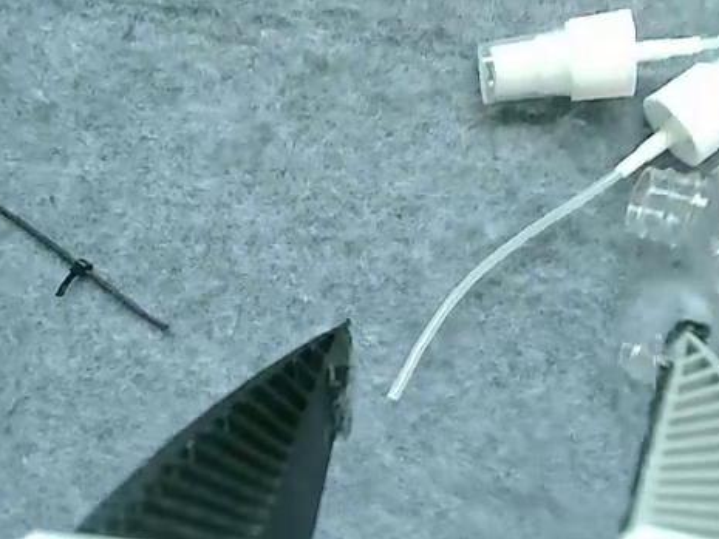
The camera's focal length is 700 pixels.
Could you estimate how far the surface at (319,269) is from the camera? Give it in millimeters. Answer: 214mm
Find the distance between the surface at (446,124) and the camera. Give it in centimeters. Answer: 20.6cm
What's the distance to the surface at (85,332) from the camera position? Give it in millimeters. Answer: 227mm
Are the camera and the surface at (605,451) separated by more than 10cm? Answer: yes
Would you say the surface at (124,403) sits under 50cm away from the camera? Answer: yes
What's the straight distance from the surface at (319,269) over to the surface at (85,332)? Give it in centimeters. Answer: 7.9cm
